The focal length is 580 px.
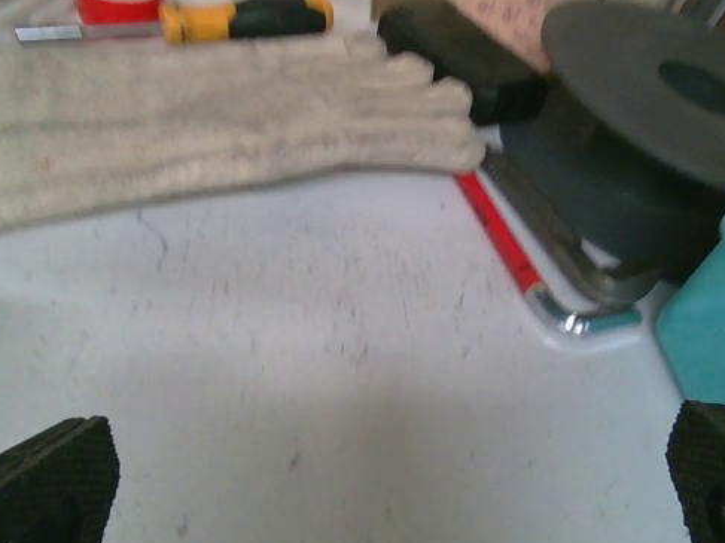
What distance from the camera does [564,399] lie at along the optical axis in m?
0.242

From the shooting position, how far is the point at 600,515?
21.4 cm

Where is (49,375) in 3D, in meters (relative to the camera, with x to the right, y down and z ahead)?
(-0.108, 0.036, 0.204)

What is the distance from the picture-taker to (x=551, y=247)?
0.928ft

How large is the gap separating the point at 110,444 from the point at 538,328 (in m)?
0.206

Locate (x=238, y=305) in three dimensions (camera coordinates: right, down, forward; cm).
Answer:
(-5.0, 1.4, 23.8)

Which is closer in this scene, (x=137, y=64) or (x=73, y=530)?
(x=73, y=530)

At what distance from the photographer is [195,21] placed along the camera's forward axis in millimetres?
321

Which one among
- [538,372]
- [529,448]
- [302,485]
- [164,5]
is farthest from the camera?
[164,5]

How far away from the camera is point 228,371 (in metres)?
0.219

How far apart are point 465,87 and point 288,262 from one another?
0.148 metres

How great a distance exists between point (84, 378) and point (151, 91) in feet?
0.501

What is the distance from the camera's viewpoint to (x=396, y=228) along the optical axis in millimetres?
285

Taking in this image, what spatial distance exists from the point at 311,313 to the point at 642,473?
14.7 centimetres

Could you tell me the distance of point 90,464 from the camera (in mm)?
91

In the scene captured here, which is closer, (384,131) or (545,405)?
(545,405)

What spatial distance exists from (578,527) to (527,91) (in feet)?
0.775

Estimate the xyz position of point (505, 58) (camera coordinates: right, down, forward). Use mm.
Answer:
(88, -130, 344)

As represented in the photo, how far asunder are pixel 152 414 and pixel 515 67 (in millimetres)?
274

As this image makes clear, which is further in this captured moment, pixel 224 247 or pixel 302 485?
pixel 224 247

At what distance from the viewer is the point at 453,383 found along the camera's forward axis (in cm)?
23.6

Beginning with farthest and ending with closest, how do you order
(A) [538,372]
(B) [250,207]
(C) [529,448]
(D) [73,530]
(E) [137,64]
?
(E) [137,64] → (B) [250,207] → (A) [538,372] → (C) [529,448] → (D) [73,530]

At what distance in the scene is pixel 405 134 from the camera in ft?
0.940
